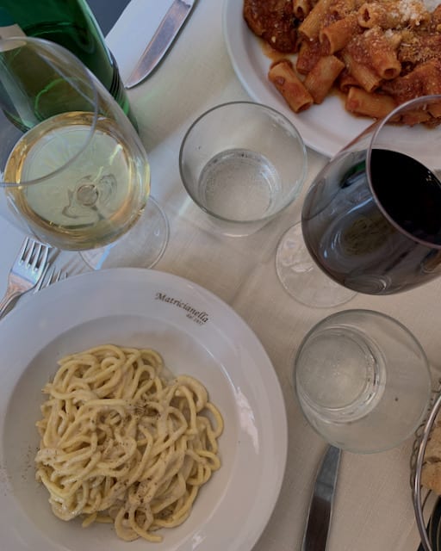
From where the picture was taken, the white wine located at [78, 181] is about 19.7 inches away.
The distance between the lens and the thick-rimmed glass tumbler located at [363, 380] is 21.0 inches.
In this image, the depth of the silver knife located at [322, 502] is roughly 20.0 inches.
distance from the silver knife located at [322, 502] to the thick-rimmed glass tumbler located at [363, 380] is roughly 3.3 inches
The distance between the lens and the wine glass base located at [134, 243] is 22.1 inches.
